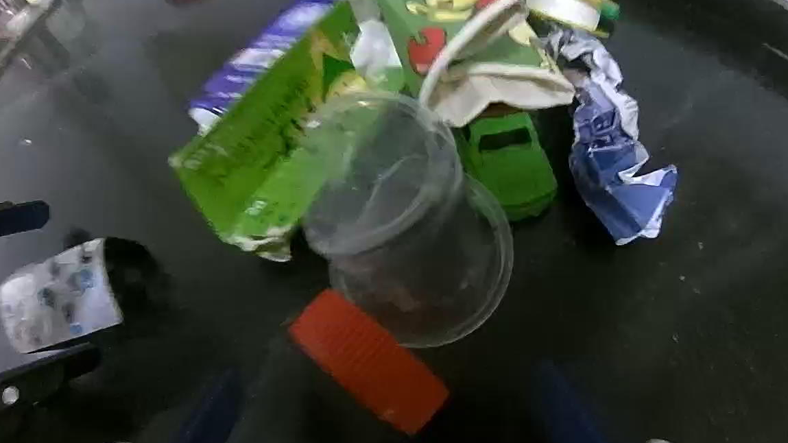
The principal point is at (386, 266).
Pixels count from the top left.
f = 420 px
- Along the camera axes (x right, y up, z backward), how far is the crumpled blue wrapper from the camera in each direction? Give signed values in cm.
= 8.6, 3.8, -14.3
- How is the orange lid positioned relative to the camera? Give its x, y, z in cm, where the axes are x right, y up, z backward.
= -0.6, -2.8, -10.3
